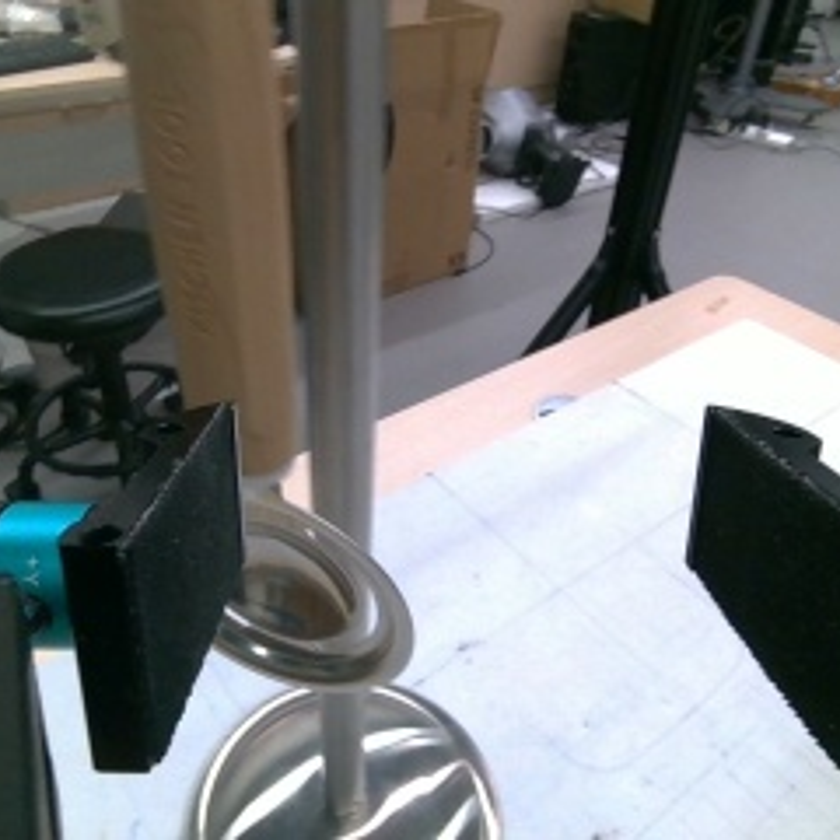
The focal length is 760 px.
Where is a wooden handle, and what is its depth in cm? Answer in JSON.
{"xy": [201, 78], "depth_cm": 11.2}
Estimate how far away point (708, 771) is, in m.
0.385
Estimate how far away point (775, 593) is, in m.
0.087
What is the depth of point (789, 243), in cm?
237.3
